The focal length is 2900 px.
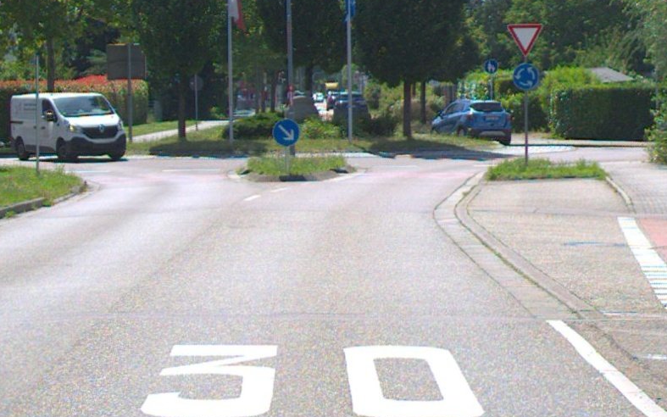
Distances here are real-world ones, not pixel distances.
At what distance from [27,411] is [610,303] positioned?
852 cm

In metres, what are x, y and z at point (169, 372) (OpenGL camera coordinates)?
(-0.88, -0.88, -15.70)

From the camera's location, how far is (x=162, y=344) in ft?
57.6

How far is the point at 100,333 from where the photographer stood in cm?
1823

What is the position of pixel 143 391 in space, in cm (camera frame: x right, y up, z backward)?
(-96, -92, -1476)

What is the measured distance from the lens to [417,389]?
15.0 m

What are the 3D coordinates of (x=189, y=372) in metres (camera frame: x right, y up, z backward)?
(-0.78, -0.88, -15.71)

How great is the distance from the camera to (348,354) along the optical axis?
55.2 ft

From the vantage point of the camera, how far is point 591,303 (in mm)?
21525

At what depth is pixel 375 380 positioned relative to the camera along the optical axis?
610 inches

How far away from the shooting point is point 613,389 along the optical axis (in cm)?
1500

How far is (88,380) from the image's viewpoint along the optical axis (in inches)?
596

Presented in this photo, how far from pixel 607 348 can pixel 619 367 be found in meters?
1.23

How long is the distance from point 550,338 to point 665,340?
741mm

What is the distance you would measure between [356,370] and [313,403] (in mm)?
1737

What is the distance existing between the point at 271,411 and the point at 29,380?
1847 mm

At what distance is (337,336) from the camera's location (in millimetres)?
18270
